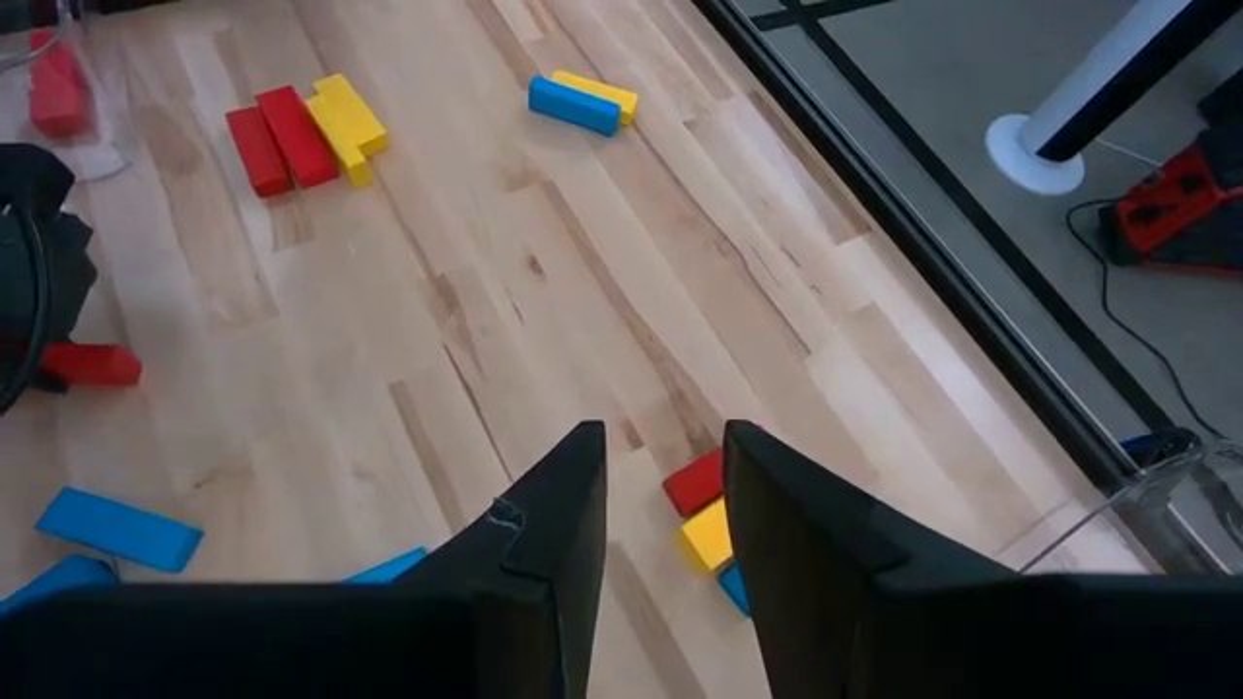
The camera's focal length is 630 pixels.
the blue block at (105, 525) end-to-end length: 0.079 m.
closer: the blue block at (105, 525) or the red block at (300, 138): The blue block.
camera-to-yellow block at (364, 129) distance: 0.477 m.
